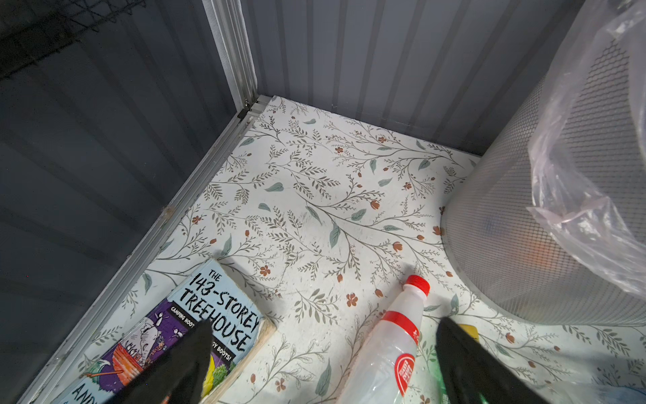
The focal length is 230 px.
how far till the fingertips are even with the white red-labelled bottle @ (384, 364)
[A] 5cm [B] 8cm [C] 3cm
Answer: B
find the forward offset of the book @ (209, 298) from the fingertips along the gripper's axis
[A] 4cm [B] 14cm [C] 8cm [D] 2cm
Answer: B
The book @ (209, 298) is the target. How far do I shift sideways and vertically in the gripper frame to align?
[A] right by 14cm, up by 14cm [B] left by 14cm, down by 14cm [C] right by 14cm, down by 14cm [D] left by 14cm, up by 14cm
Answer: B
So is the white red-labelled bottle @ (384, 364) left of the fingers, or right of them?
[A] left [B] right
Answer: B
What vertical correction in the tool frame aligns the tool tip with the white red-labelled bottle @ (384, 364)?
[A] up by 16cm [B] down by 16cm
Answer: B
